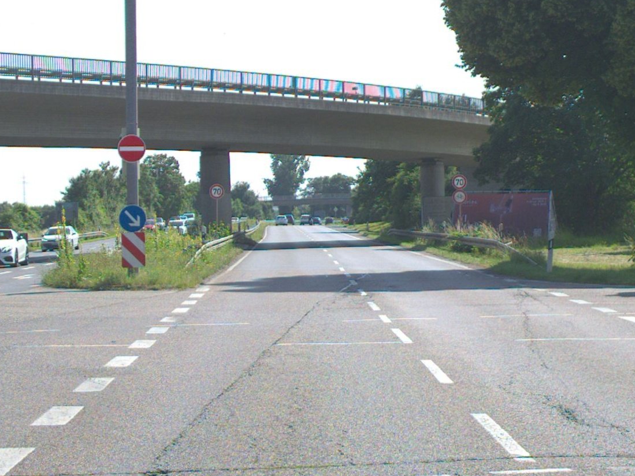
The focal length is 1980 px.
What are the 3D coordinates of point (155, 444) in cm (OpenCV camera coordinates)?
(-109, 138, 1328)

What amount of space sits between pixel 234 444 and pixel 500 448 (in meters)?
1.78

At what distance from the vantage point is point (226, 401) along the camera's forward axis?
54.4ft

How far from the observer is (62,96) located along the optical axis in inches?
3127

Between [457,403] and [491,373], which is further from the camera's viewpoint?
[491,373]

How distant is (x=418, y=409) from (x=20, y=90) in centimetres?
6147

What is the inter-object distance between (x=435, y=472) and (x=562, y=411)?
3.94 m

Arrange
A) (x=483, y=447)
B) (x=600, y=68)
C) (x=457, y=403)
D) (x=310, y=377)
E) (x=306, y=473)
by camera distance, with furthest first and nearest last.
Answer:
(x=600, y=68) → (x=310, y=377) → (x=457, y=403) → (x=483, y=447) → (x=306, y=473)

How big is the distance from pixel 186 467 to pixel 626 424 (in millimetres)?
3993

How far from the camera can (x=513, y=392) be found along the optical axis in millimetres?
17135

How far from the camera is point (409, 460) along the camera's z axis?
12.3 meters

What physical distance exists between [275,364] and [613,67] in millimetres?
34570

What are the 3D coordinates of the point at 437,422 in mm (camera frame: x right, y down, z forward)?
(890, 1357, 14654)

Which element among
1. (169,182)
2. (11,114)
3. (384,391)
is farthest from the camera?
(11,114)

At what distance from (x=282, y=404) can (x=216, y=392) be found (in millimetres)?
1305

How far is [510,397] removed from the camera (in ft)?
54.3

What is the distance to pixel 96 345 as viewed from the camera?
23.7 metres

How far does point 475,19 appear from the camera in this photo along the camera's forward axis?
2085 inches

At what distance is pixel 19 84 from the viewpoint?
245ft

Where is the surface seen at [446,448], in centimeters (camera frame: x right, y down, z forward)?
(85, 137, 1298)

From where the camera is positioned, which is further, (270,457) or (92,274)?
(92,274)

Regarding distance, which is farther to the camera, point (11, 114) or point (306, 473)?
point (11, 114)

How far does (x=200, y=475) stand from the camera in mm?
11710
